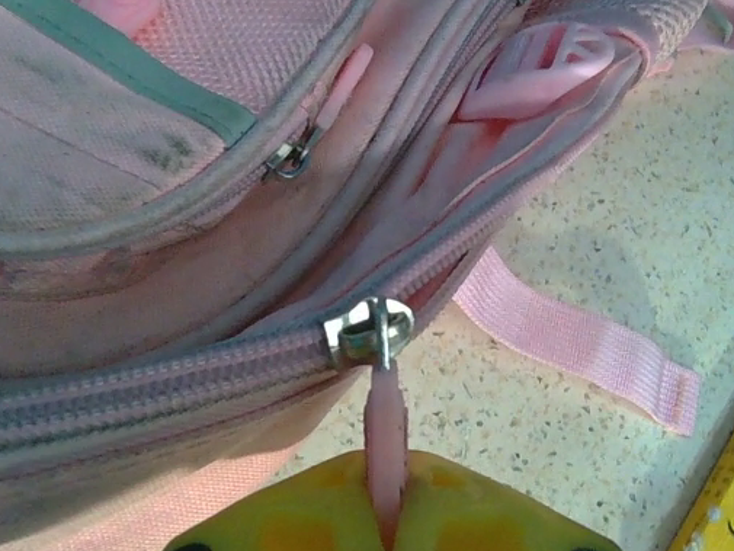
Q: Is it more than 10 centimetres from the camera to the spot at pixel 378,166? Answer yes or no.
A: Yes
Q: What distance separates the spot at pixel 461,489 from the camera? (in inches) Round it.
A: 3 inches
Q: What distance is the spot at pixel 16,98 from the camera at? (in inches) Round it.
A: 4 inches
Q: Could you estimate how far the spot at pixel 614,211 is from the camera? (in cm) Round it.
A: 24 centimetres
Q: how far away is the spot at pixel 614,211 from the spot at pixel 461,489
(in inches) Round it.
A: 8 inches
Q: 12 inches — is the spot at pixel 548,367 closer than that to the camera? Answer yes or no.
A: Yes
